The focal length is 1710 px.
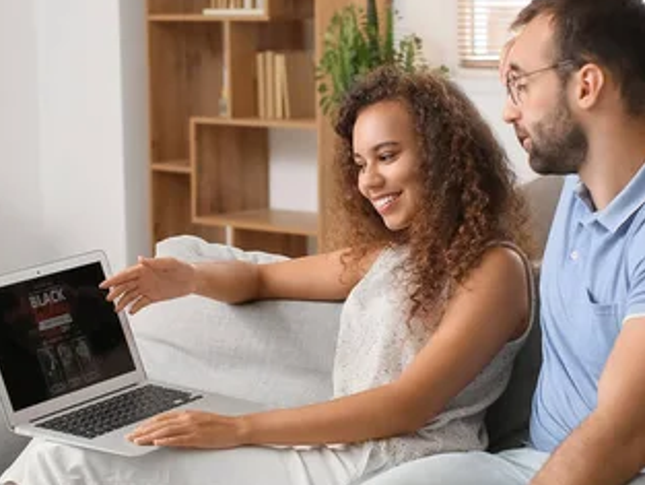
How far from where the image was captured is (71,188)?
6429mm

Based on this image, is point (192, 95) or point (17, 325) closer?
point (17, 325)

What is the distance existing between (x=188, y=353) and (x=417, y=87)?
0.61 m

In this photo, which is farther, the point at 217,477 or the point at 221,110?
the point at 221,110

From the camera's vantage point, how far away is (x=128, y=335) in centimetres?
267

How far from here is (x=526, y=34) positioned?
2.26 metres

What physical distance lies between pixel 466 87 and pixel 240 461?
11.0 feet

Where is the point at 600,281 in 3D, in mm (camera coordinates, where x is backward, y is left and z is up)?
(-2219, -360, -51)

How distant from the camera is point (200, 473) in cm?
237

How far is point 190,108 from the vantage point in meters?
6.30

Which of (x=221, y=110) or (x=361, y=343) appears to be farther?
(x=221, y=110)

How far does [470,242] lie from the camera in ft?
8.07

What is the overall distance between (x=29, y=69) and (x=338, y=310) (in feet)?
12.9

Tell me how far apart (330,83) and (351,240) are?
119 inches

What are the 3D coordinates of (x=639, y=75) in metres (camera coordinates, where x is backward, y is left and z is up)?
(-2.23, -0.41, 0.22)

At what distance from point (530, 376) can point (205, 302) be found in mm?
583

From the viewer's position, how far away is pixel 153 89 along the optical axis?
6122mm

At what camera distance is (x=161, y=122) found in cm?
619

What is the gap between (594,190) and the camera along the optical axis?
7.43ft

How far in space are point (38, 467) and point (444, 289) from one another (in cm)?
63

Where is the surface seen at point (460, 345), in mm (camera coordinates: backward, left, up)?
(-2379, -192, -144)
